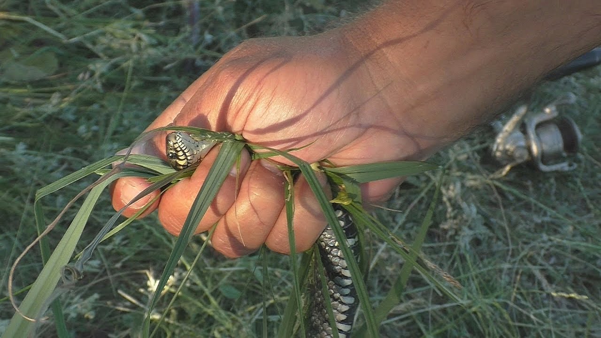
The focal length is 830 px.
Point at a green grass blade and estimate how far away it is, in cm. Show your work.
Position in the image: (196, 215)
Edge pixels: (142, 331), (234, 141)
Apparent size = sqrt((234 - 142)^2 + (331 - 141)^2) = 211 px
Real size ≈ 9.6 cm
Distance from the camera = focal length * real size / apparent size = 830 * 9.6 / 211 = 37.8 cm
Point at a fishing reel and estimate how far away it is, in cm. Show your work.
Position in the image: (538, 139)
Edge pixels: (492, 147), (579, 132)
Apparent size = sqrt((579 - 492)^2 + (147 - 132)^2) = 88 px
Real size ≈ 6.9 cm
Distance from the camera = focal length * real size / apparent size = 830 * 6.9 / 88 = 65.1 cm
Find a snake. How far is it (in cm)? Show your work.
Position in the image: (326, 245)
Edge pixels: (178, 131), (356, 308)
Apparent size = sqrt((356 - 178)^2 + (308 - 131)^2) = 251 px
Real size ≈ 13.0 cm
Distance from the camera = focal length * real size / apparent size = 830 * 13.0 / 251 = 43.0 cm
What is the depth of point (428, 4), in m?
0.430
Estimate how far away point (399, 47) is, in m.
0.428
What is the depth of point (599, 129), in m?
0.693
